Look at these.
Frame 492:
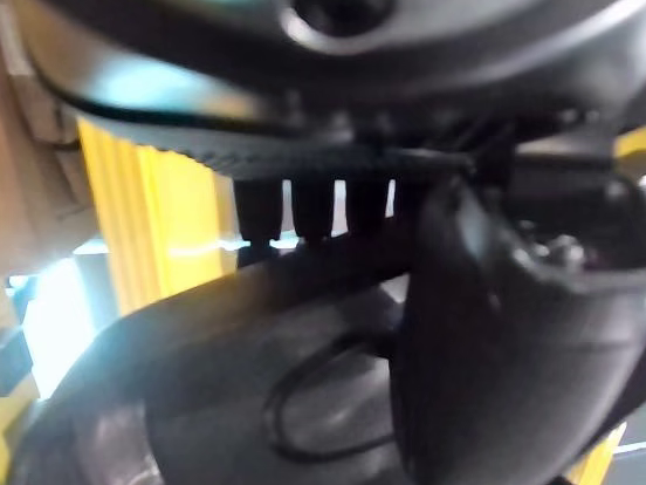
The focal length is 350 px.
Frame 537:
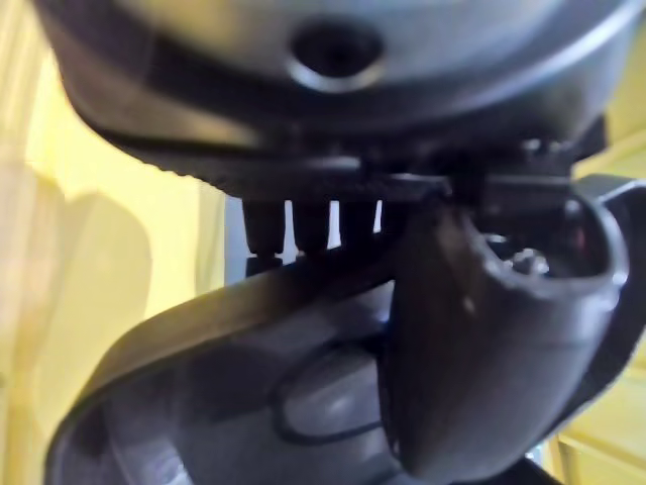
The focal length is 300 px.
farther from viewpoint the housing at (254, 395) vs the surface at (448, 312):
The housing at (254, 395)
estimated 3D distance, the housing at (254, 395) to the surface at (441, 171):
85 millimetres
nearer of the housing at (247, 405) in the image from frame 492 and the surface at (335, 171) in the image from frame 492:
The surface at (335, 171) in the image from frame 492
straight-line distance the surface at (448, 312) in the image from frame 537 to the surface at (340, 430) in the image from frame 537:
74 millimetres
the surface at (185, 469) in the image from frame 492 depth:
100 millimetres
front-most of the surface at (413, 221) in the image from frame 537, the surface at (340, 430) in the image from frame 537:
The surface at (413, 221) in the image from frame 537
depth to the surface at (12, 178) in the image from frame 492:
519 millimetres
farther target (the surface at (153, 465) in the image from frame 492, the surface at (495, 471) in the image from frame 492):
The surface at (153, 465) in the image from frame 492
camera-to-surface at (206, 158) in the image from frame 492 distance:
67 millimetres
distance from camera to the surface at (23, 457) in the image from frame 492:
76 millimetres
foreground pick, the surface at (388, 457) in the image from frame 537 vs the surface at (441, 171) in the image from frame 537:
The surface at (441, 171) in the image from frame 537
